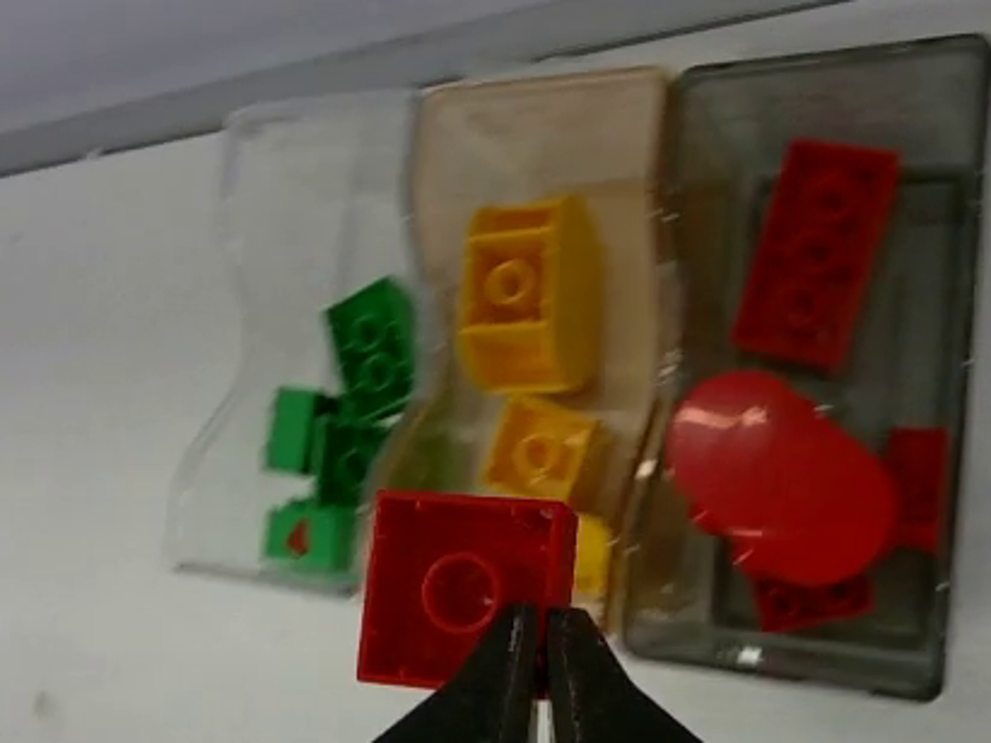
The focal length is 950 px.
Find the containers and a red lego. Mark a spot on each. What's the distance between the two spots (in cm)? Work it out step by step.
Containers: pixel (676, 208), depth ~ 25.9 cm
Red lego: pixel (468, 587), depth ~ 15.5 cm
Gap across the image ~ 10.5 cm
Depth gap = 25.9 - 15.5 = 10.4 cm
Straight-line distance = sqrt(gap across the image**2 + depth gap**2) = sqrt(10.5**2 + 10.4**2) = 14.8 cm
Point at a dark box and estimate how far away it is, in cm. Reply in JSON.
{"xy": [956, 281], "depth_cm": 28.0}
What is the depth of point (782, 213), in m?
0.279
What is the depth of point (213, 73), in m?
0.417
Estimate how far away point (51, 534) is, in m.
0.436
